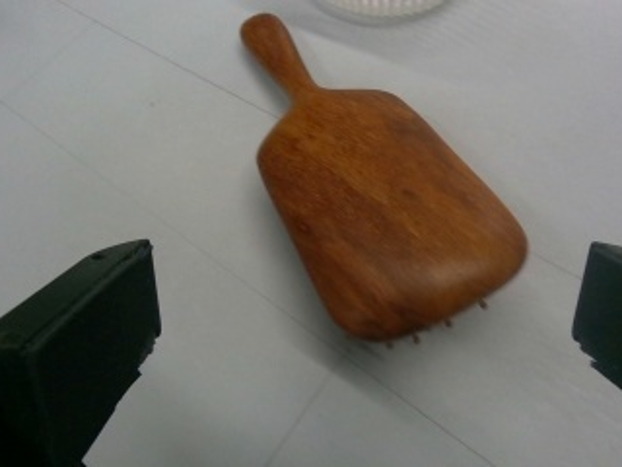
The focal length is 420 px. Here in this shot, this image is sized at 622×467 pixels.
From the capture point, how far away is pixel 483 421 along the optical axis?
0.582 feet

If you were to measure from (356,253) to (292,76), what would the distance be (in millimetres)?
127

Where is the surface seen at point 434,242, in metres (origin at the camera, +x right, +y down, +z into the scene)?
(0.046, 0.003, 0.155)

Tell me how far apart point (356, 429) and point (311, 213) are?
3.82 inches

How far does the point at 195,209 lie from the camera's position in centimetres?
24.6

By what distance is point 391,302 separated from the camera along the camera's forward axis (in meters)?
0.15

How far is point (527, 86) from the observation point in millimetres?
243

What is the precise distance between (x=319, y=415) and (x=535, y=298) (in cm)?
11.4

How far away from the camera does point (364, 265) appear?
158 mm

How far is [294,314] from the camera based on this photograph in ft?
0.69

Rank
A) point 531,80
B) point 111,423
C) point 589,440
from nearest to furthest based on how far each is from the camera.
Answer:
point 589,440 < point 111,423 < point 531,80

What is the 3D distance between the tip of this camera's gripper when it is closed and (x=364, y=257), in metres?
0.05

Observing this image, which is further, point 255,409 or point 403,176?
point 255,409

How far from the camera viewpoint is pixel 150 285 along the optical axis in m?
0.09

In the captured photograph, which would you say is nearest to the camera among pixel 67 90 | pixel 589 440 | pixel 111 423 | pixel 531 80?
pixel 589 440

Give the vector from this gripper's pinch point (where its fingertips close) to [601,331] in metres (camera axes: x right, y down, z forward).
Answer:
(0.046, 0.014, -0.029)

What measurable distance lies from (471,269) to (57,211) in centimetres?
24.1

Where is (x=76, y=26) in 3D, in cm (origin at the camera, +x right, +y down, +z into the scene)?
(-18.2, -16.1, 33.3)

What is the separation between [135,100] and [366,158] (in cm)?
18.8

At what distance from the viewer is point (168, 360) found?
21.1 cm

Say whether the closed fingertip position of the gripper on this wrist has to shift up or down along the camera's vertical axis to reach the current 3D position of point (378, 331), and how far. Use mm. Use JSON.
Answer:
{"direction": "down", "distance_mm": 29}

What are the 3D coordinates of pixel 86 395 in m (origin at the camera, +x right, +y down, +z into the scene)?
(-0.036, 0.026, 0.068)

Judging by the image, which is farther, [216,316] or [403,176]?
[216,316]

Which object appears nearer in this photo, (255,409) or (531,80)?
(255,409)

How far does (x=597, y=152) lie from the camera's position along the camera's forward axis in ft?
0.72

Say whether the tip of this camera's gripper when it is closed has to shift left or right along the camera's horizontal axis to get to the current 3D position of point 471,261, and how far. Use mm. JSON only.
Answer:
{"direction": "right", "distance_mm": 45}

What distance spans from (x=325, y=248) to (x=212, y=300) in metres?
0.08
